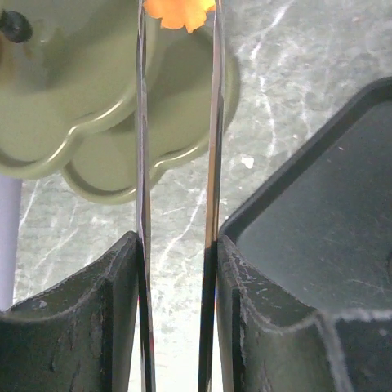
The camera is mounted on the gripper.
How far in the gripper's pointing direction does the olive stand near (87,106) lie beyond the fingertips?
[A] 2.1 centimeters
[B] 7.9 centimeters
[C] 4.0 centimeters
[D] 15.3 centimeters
[D]

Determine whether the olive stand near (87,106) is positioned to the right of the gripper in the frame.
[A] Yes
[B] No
[B]

